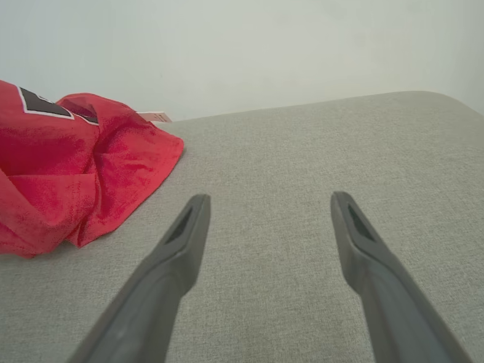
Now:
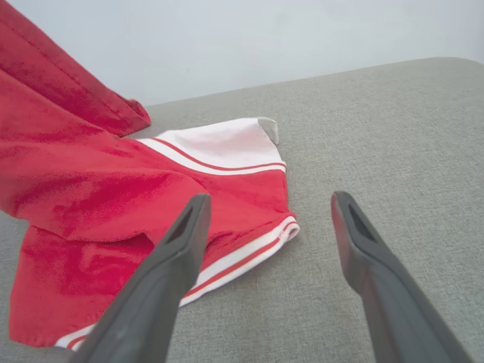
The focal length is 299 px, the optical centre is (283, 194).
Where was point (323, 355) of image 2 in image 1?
[296, 360]
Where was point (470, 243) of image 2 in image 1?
[430, 262]
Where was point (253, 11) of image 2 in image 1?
[245, 41]
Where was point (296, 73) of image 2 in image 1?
[284, 99]
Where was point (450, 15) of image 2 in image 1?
[427, 52]
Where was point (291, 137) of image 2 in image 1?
[276, 161]
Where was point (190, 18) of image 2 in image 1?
[186, 45]
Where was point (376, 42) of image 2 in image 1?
[359, 74]
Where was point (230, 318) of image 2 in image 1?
[214, 326]
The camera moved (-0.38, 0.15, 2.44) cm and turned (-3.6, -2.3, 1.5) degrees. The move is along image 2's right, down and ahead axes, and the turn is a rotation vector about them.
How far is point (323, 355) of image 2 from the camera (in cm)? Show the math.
In image 1: (296, 360)
Lens distortion: small
Without the rotation = (296, 360) rotated by (3.6, 2.3, -1.5) degrees = (311, 336)
Shift in y = 336 - 355 = -19 px
Pixels from centre = 336 - 194 = 142 px
Depth = (focal length · move down - pixels from centre · move ahead) / shift = (299 · 0.15 - 142 · 2.44) / (-19) = (44.85 - 346.48) / (-19) = -301.63 / (-19) = 15.9 cm
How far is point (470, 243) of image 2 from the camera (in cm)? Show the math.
In image 1: (430, 262)
Lens distortion: small
Without the rotation = (430, 262) rotated by (3.6, 2.3, -1.5) degrees = (445, 240)
Shift in x = 445 - 470 = -25 px
Pixels from centre = 445 - 283 = 162 px
Depth = (focal length · move right - pixels from centre · move ahead) / shift = (299 · (-0.38) - 162 · 2.44) / (-25) = (-113.62 - 395.28) / (-25) = -508.9 / (-25) = 20.4 cm
